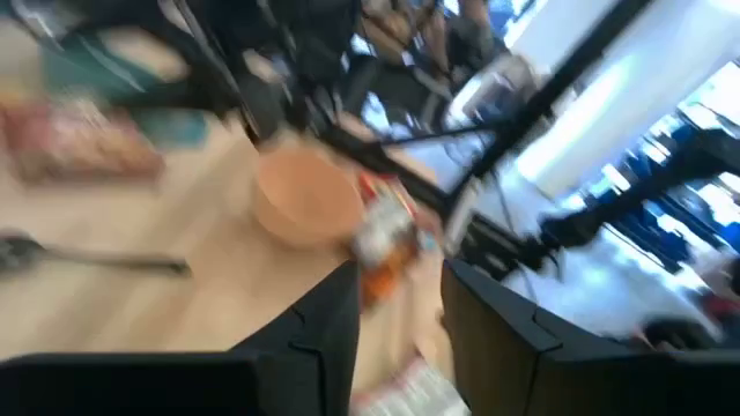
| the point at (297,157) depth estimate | 19.9 inches |
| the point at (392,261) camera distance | 17.8 inches |
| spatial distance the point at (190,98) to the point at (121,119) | 8.7 inches |
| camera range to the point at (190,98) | 10.0 inches |
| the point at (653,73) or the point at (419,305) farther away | The point at (653,73) |
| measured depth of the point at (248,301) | 15.5 inches |
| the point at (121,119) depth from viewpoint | 16.2 inches |
